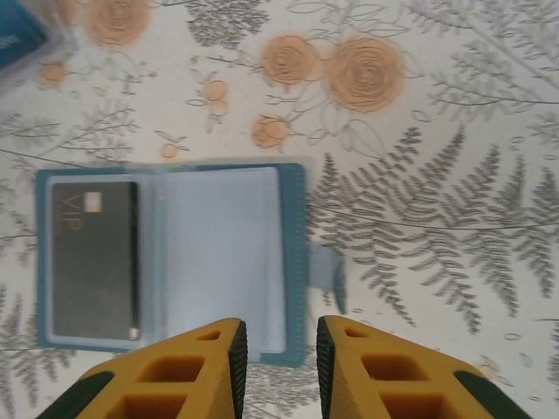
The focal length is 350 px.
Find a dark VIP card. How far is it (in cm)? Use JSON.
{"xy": [93, 230], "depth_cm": 18.9}
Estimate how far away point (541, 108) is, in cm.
16.4
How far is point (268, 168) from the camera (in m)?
0.177
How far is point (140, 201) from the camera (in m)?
0.186
